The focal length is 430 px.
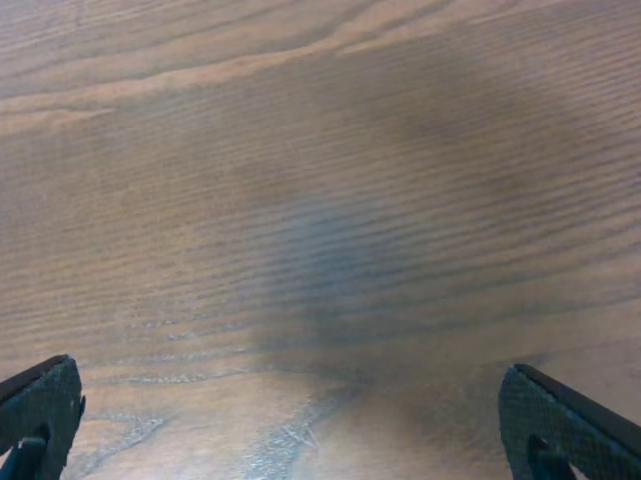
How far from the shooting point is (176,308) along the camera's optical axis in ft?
0.673

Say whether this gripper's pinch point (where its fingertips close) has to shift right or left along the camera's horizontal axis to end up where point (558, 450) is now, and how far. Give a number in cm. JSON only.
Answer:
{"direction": "right", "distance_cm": 4.9}

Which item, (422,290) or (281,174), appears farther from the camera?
(281,174)

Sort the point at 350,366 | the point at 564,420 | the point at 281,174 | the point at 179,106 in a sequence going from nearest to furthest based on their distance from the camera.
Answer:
the point at 564,420, the point at 350,366, the point at 281,174, the point at 179,106

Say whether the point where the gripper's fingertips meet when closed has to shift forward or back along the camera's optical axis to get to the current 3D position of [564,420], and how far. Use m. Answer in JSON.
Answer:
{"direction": "back", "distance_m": 0.018}

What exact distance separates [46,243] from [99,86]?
0.107 m

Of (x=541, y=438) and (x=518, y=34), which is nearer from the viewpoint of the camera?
(x=541, y=438)

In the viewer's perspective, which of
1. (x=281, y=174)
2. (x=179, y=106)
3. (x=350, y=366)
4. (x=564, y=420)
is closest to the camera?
(x=564, y=420)

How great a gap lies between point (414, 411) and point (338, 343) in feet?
0.135

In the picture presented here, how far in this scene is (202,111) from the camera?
0.810 feet

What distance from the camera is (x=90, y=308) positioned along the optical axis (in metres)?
0.209

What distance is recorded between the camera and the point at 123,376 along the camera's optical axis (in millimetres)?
195

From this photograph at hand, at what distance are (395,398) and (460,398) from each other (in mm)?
26

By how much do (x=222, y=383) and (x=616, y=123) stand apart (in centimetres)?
22.4

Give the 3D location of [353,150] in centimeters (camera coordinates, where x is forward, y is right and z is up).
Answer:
(22.8, 1.7, 4.7)

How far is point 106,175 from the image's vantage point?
0.237 metres

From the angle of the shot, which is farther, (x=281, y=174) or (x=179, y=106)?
(x=179, y=106)

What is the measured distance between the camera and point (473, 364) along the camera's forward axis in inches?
7.27

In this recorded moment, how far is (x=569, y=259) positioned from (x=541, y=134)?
6.5 cm

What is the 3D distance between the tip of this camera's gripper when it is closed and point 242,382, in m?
0.103

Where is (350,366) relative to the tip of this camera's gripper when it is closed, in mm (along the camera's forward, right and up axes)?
(94, 20, -20)

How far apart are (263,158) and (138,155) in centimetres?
7.4

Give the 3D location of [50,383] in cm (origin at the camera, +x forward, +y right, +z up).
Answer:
(7.9, -5.2, -2.8)

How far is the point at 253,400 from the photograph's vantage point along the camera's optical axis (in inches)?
7.35

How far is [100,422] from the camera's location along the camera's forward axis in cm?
18.9

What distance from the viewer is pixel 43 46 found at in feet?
0.926

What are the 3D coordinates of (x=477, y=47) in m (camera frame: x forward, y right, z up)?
(0.245, 0.086, 0.107)
